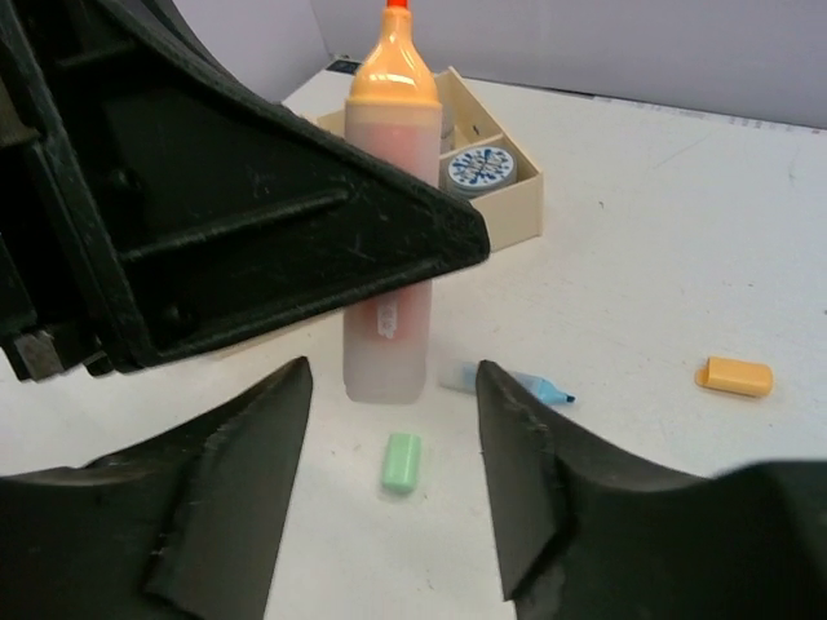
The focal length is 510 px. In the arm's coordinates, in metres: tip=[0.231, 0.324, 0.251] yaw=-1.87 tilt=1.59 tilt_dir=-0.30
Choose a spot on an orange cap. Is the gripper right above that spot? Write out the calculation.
Orange cap: pixel (737, 376)
Where the gripper would land: (392, 373)
Offset right in the picture: about 0.190 m
Offset up in the picture: about 0.111 m
Picture right, in the arm's axes = (cos(yaw), sin(yaw)) = (cos(-1.87), sin(-1.87)) = (-0.295, -0.956)
Picture up, in the arm's axes = (-sin(yaw), cos(yaw)) = (0.956, -0.295)
Move = offset right * picture right + offset up * picture up = 0.190 * (-0.295, -0.956) + 0.111 * (0.956, -0.295) = (0.050, -0.214) m
New position = tip + move = (0.231, 0.324) + (0.050, -0.214) = (0.281, 0.110) m
Distance to move = sqrt(0.050^2 + (-0.214)^2) = 0.220 m
Lined up (within 0.02 m)? 0.220 >= 0.02, so no
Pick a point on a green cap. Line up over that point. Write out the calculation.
Green cap: pixel (402, 461)
Where the gripper would land: (392, 373)
Offset right in the picture: about -0.047 m
Offset up in the picture: about 0.069 m, ignoring height (the point only appears below the landing spot because of the viewpoint)
Picture right, in the arm's axes = (cos(yaw), sin(yaw)) = (cos(-1.87), sin(-1.87)) = (-0.295, -0.956)
Picture up, in the arm's axes = (-sin(yaw), cos(yaw)) = (0.956, -0.295)
Move = offset right * picture right + offset up * picture up = -0.047 * (-0.295, -0.956) + 0.069 * (0.956, -0.295) = (0.080, 0.025) m
New position = tip + move = (0.231, 0.324) + (0.080, 0.025) = (0.311, 0.349) m
Distance to move = sqrt(0.080^2 + 0.025^2) = 0.084 m
Lined up before the move (within 0.02 m)? 0.084 >= 0.02, so no
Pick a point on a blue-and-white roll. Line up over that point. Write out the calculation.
Blue-and-white roll: pixel (480, 169)
Where the gripper would land: (392, 373)
Offset right in the picture: about 0.033 m
Offset up in the picture: about 0.305 m
Picture right, in the arm's axes = (cos(yaw), sin(yaw)) = (cos(-1.87), sin(-1.87)) = (-0.295, -0.956)
Picture up, in the arm's axes = (-sin(yaw), cos(yaw)) = (0.956, -0.295)
Move = offset right * picture right + offset up * picture up = 0.033 * (-0.295, -0.956) + 0.305 * (0.956, -0.295) = (0.282, -0.122) m
New position = tip + move = (0.231, 0.324) + (0.282, -0.122) = (0.513, 0.202) m
Distance to move = sqrt(0.282^2 + (-0.122)^2) = 0.307 m
Lined up before the move (within 0.02 m)? 0.307 >= 0.02, so no
